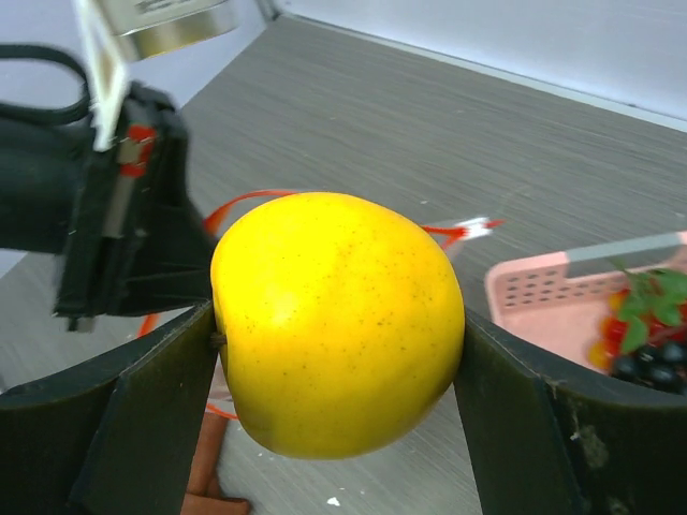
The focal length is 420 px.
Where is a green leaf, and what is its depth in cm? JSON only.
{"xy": [636, 337], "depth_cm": 31.9}
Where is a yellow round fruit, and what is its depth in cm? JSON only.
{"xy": [339, 310], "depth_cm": 10.3}
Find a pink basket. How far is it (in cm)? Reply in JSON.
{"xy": [550, 297], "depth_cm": 37.3}
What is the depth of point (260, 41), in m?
0.743
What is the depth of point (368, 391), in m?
0.103
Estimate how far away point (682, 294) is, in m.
0.316
